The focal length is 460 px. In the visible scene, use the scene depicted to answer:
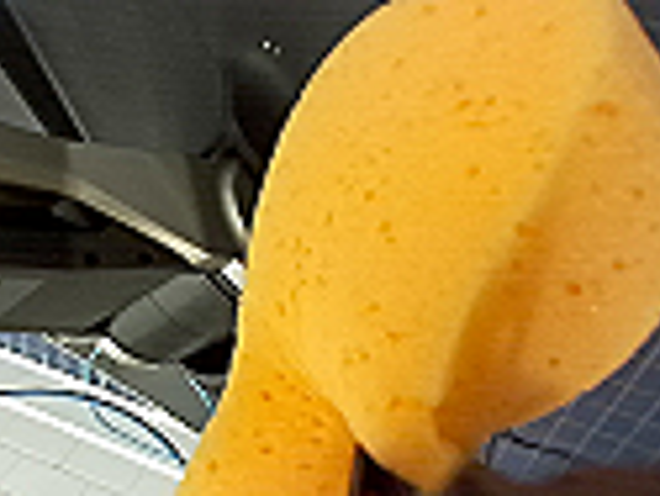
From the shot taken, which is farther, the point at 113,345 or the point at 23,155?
the point at 113,345

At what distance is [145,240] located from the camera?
11.92 inches

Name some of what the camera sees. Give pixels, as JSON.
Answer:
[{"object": "orange sponge", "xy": [462, 250]}]

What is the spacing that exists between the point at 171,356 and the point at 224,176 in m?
0.166

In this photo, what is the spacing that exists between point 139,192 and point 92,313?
11.5cm

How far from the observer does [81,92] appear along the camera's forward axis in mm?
436

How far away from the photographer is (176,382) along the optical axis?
0.499 metres

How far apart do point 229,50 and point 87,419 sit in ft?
3.259

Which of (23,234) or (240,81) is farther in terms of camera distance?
(240,81)

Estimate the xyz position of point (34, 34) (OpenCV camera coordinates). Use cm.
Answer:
(-28.4, -20.6, 44.0)

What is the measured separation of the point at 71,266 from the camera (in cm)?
27.4

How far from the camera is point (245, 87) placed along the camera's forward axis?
33.0 centimetres

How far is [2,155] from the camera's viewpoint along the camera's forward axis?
243 millimetres

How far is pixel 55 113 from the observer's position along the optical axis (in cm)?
43.8

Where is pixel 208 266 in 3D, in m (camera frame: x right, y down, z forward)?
(-0.082, 0.013, 0.312)

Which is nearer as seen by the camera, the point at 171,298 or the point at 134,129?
the point at 171,298

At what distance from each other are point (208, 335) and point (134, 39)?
0.860 ft

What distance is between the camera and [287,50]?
1.065 ft
